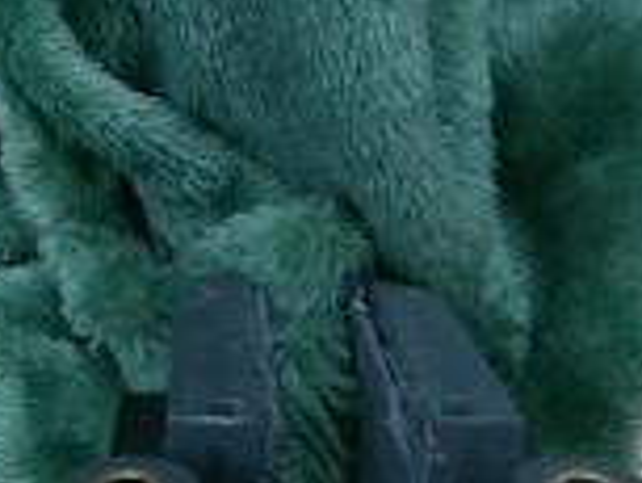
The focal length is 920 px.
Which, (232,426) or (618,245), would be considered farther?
(618,245)

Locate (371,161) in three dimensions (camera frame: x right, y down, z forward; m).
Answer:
(0.005, -0.008, 0.099)

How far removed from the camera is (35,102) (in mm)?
124

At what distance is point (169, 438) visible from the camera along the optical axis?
7.2 centimetres

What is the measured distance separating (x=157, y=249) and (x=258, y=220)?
15 mm

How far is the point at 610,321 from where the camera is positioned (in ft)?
0.353

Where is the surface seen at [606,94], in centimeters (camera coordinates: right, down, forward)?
(3.6, -1.9, 12.2)

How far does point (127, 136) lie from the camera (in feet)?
0.357

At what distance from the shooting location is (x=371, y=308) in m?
0.096

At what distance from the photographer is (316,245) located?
10.0cm

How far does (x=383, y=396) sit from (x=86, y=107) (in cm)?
6.1

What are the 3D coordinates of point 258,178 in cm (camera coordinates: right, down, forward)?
(-0.8, -0.7, 10.6)

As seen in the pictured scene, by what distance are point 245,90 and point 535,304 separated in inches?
1.77

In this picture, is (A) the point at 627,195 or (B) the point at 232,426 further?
(A) the point at 627,195

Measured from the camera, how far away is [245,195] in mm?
106

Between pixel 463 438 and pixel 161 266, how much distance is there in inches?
1.83

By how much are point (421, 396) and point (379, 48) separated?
0.051 meters

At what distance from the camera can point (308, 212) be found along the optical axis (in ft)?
0.335

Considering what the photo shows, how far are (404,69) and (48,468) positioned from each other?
0.062 metres

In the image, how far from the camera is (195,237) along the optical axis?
106 millimetres
